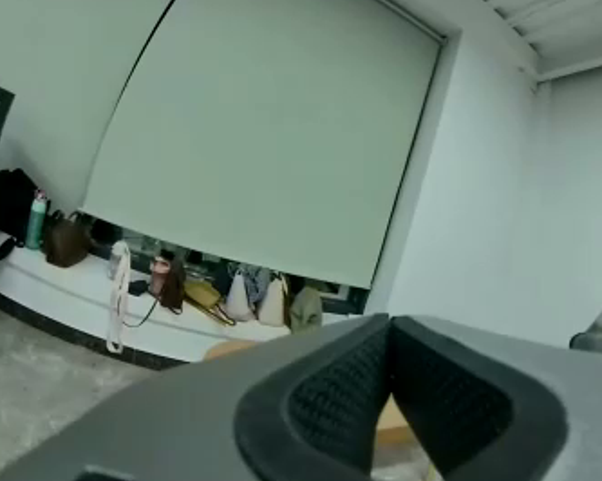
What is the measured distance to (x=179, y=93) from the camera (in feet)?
4.469

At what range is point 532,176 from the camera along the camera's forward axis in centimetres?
168.2

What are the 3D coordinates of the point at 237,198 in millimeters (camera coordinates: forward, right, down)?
(1533, -349, -223)

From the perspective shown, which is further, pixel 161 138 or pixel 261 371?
pixel 161 138

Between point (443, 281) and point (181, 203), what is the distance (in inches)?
64.74

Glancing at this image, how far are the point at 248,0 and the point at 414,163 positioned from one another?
148.5cm

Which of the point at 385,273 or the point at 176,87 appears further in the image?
the point at 385,273

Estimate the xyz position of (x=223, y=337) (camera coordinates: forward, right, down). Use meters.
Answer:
(1.449, -0.403, 0.490)

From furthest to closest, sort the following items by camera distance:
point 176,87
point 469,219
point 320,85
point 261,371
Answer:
point 469,219, point 320,85, point 176,87, point 261,371

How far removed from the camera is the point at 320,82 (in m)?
1.488

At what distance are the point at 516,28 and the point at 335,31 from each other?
64.64 inches

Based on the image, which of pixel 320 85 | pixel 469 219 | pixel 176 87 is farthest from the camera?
pixel 469 219

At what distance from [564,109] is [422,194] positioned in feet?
5.406

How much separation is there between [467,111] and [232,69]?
156.6 centimetres

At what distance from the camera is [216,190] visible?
150.1 cm

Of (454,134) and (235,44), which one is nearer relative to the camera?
(235,44)

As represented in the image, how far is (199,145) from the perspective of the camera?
4.725ft

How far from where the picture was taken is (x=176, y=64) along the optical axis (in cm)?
132.2

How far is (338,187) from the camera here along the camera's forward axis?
1.638 m

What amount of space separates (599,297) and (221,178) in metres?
2.463

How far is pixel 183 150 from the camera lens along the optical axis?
1429 mm

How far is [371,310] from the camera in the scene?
1773 mm

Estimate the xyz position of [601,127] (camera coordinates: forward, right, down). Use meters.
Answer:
(1.109, 2.197, -0.772)
